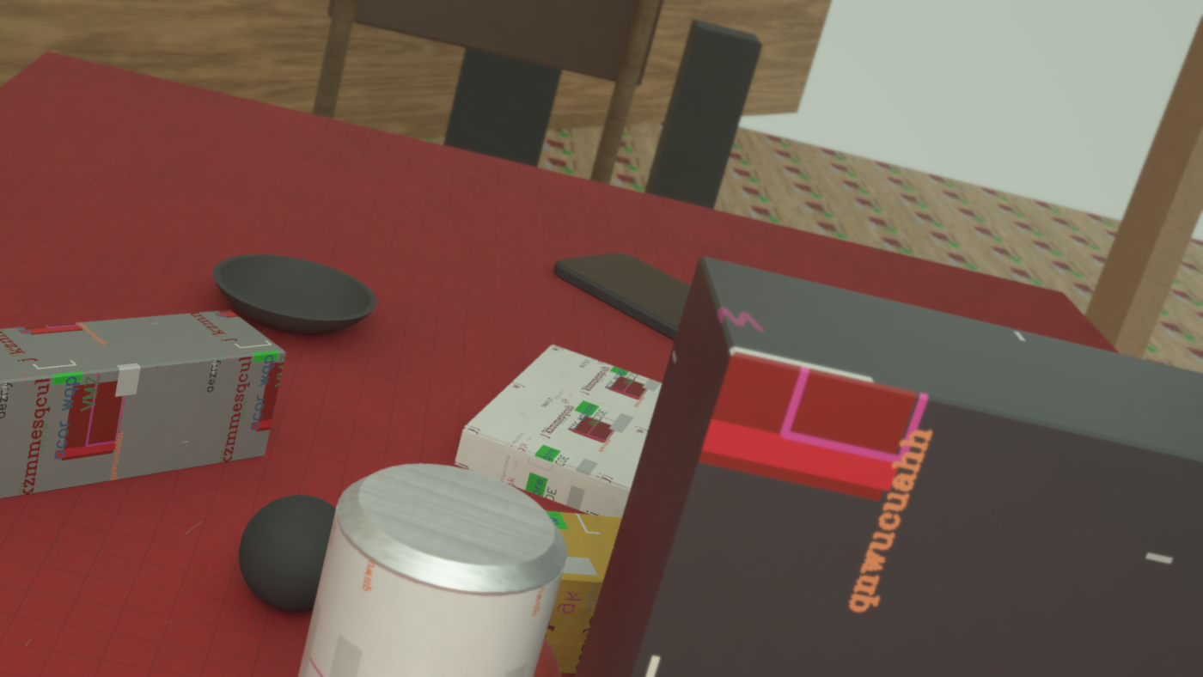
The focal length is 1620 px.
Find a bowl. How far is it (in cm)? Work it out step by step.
Position in the image: (293, 293)
Opposite edges: (214, 279), (371, 311)
Size in the image = √((371 − 214)² + (311 − 279)²) = 160 px
Actual size ≈ 7.6 cm
Distance = focal length × actual size ÷ size in the image = 1620 × 7.6 ÷ 160 = 77.0 cm
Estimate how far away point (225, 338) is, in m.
0.63
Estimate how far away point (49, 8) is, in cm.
305.3
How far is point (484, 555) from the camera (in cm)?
34.9
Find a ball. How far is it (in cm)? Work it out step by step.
Position in the image: (287, 551)
Opposite edges: (270, 605), (295, 495)
Size in the image = √((295 − 270)² + (605 − 495)²) = 113 px
Actual size ≈ 3.7 cm
Distance = focal length × actual size ÷ size in the image = 1620 × 3.7 ÷ 113 = 53.0 cm
